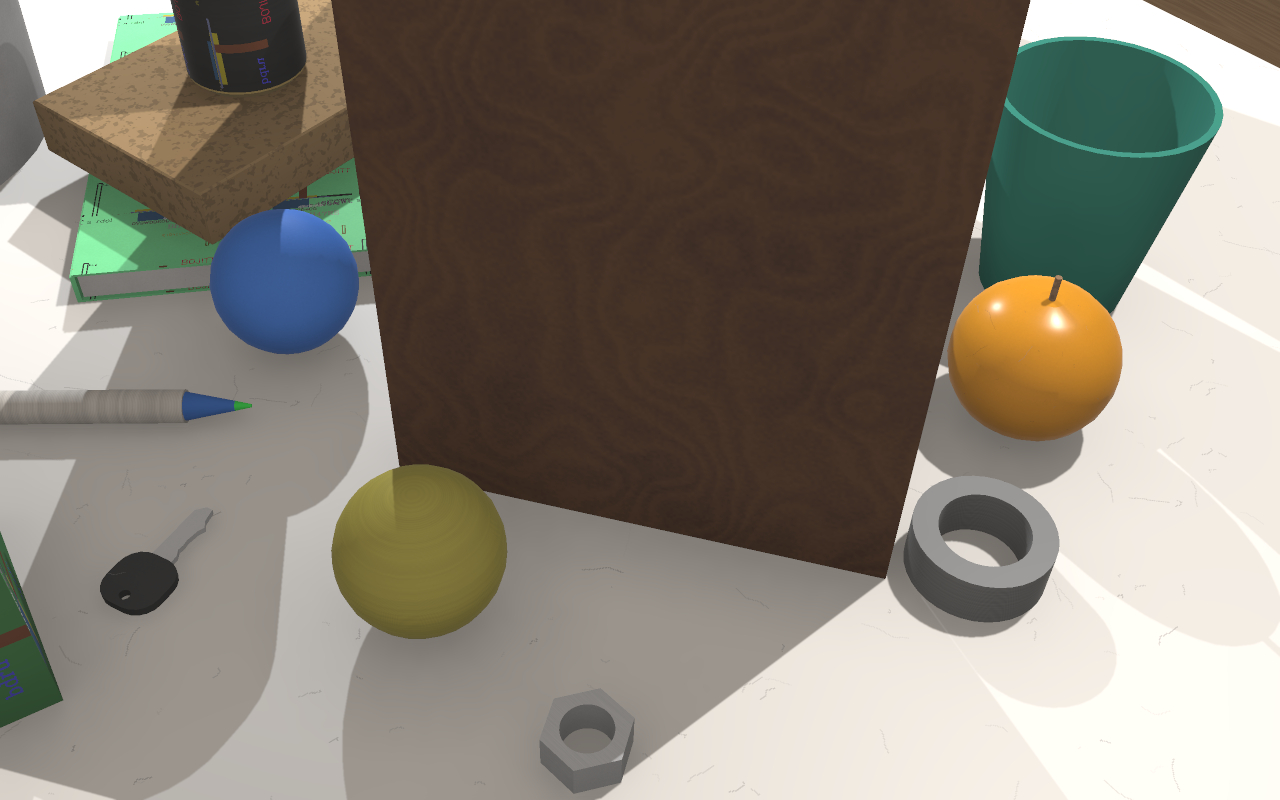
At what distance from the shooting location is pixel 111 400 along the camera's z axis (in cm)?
50.1

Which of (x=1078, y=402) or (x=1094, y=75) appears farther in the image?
(x=1094, y=75)

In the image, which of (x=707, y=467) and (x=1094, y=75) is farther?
(x=1094, y=75)

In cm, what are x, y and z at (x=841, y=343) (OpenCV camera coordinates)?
(6.0, -1.7, 39.9)

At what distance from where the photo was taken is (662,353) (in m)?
0.421

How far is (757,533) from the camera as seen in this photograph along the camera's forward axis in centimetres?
46.8

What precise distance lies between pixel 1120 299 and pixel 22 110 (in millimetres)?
501

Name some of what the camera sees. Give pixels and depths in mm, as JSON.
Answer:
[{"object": "ball", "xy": [284, 281], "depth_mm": 500}, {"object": "nut", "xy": [583, 716], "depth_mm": 416}]

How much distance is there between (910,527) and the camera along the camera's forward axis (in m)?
0.464

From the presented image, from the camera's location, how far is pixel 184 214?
56.4cm

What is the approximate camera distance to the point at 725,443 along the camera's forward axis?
441 millimetres

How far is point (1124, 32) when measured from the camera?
742 mm

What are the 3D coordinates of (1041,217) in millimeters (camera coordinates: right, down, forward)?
(157, -71, 524)

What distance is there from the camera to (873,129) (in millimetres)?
347

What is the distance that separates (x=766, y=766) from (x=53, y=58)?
0.528 metres

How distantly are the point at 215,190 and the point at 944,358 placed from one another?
0.306 metres

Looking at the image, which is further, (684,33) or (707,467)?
(707,467)

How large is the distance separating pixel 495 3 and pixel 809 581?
22.4 cm
